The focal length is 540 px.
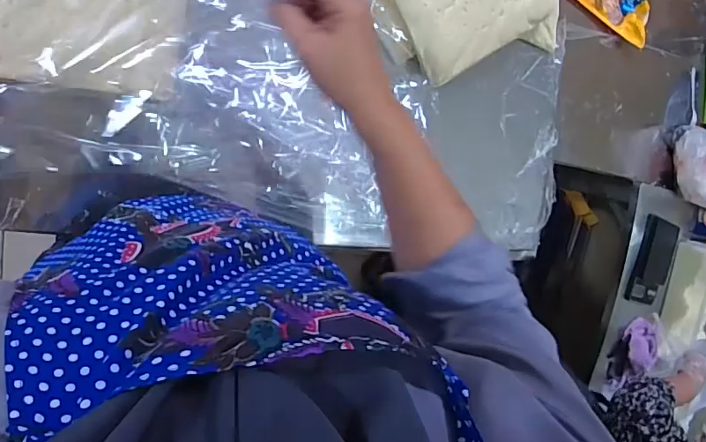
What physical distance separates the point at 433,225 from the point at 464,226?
0.091 ft

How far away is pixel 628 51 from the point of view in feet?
3.140

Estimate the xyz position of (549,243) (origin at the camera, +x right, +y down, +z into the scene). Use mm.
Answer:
(582, 69, 1504)

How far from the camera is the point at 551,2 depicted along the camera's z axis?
679mm

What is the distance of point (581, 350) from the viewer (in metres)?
1.766

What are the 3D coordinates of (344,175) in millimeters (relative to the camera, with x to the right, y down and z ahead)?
(-10, -52, 633)

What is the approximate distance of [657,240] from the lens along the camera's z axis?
40.27 inches

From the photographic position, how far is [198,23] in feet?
1.752

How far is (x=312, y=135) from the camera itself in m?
0.607

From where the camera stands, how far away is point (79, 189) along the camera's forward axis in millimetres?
508

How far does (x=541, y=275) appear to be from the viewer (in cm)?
155.6

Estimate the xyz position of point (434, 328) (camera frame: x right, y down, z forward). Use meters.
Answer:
(0.069, 0.085, 0.428)

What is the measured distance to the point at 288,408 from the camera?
204 millimetres
